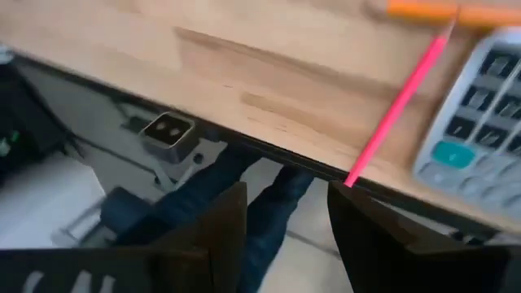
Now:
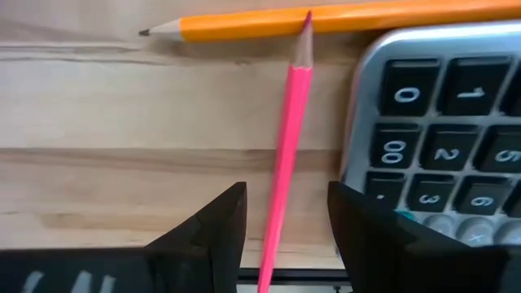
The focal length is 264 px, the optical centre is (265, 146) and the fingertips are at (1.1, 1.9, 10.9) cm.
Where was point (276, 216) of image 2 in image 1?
[381, 130]
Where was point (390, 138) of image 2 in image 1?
[477, 93]
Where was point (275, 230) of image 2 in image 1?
[375, 143]
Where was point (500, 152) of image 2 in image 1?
out of view
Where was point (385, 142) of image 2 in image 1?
[473, 95]
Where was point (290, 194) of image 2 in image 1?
[397, 119]
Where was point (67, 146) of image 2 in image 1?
[284, 54]
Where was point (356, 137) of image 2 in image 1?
[455, 90]
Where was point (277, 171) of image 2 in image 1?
[395, 103]
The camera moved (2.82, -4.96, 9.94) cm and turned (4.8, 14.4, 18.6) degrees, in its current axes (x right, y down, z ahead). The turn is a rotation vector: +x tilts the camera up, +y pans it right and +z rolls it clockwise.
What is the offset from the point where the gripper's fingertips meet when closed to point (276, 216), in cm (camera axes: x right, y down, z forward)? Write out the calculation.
Match in image 1: (381, 130)
Lens distortion: small
Corrected for the turn = (381, 130) rotated by (-4.8, -14.4, -18.6) degrees = (302, 129)
Parallax in y = 129 - 216 = -87 px
Pixels from centre = 129 - 146 = -17 px
Depth = (focal length * move down - pixels from centre * move ahead) / parallax = (264 * (-4.96) - (-17) * 9.94) / (-87) = (-1309.44 - (-168.98)) / (-87) = -1140.46 / (-87) = 13.1 cm
Right of the camera = (x - centre x) * depth / focal length = (276 - 265) * 13.1 / 264 = 0.5 cm
Down from the camera = (y - centre y) * depth / focal length = (216 - 146) * 13.1 / 264 = 3.5 cm
From the fingertips = (right, down, depth) - fingertips = (0.5, 3.5, 13.1) - (1.1, 1.9, 10.9) = (-0.6, 1.6, 2.2) cm
Between the fingers? no
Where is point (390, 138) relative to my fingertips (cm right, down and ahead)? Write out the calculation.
Match in image 1: (477, 93)
Lens distortion: small
Corrected for the turn = (477, 93) rotated by (-4.8, -14.4, -18.6) degrees = (363, 76)
Parallax in y = 76 - 138 = -62 px
Pixels from centre = 76 - 146 = -70 px
Depth = (focal length * move down - pixels from centre * move ahead) / parallax = (264 * (-4.96) - (-70) * 9.94) / (-62) = (-1309.44 - (-695.8)) / (-62) = -613.64 / (-62) = 9.9 cm
Right of the camera = (x - centre x) * depth / focal length = (390 - 265) * 9.9 / 264 = 4.7 cm
Down from the camera = (y - centre y) * depth / focal length = (138 - 146) * 9.9 / 264 = -0.3 cm
From the fingertips = (right, down, depth) - fingertips = (4.7, -0.3, 9.9) - (1.1, 1.9, 10.9) = (3.6, -2.2, -1.0) cm
Between the fingers? no
